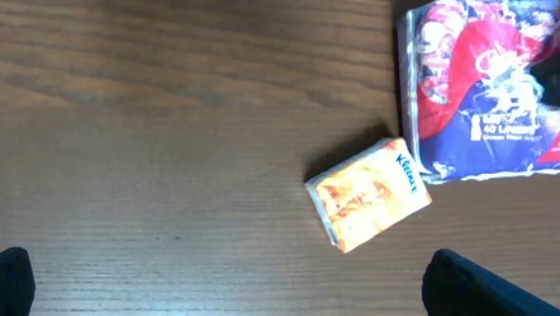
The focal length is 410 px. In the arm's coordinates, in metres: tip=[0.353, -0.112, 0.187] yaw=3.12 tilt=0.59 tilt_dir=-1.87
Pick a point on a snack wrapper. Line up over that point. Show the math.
Snack wrapper: at (368, 193)
Where the gripper would land: (174, 206)
Offset right in the picture ≈ 0.131 m
Offset up in the picture ≈ 0.011 m
Picture right, in the arm's axes = (cos(yaw), sin(yaw)) = (cos(3.12), sin(3.12)) = (-1.000, 0.022)
Picture up, in the arm's axes = (-sin(yaw), cos(yaw)) = (-0.022, -1.000)
Move = offset right · picture right + offset up · picture up = 0.131 · (-1.000, 0.022) + 0.011 · (-0.022, -1.000) = (-0.131, -0.008) m
New position = tip + move = (0.353, -0.112) + (-0.131, -0.008) = (0.222, -0.120) m
Distance to move = √((-0.131)² + (-0.008)²) = 0.131 m
Lined up before the move (within 0.02 m)? 0.131 ≥ 0.02, so no
